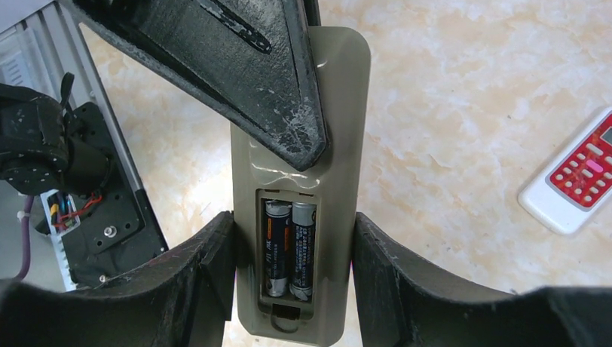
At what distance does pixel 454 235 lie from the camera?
1.068 ft

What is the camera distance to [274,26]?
0.290 ft

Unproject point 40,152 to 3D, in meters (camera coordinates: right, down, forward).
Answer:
(-0.239, -0.019, 0.288)

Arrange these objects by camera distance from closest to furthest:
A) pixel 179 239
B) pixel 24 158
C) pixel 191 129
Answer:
1. pixel 24 158
2. pixel 179 239
3. pixel 191 129

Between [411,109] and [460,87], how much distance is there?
0.194 feet

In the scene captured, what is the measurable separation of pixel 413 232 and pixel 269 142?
27.2 cm

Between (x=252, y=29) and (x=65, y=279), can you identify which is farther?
(x=65, y=279)

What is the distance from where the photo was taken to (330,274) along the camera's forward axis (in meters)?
0.125

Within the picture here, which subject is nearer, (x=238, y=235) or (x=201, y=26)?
(x=201, y=26)

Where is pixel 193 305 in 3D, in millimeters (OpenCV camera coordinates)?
(-29, 34, 83)

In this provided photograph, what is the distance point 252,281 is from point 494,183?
0.295 metres

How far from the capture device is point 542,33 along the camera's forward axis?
362mm

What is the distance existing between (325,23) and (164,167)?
271mm

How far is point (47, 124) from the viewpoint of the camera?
0.988 feet

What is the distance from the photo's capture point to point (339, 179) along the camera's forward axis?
0.112 meters

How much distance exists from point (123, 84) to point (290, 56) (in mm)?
440

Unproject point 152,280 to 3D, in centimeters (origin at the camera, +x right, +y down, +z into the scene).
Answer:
(-3.5, 2.4, 7.4)

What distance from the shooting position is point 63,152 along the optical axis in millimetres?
313

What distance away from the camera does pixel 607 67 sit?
34.1cm

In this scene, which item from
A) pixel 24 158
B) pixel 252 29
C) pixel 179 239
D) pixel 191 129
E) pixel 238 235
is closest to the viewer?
pixel 252 29

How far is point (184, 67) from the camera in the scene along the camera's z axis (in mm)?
97

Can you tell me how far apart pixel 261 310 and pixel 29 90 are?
32.9 centimetres

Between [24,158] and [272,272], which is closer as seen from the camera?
[272,272]
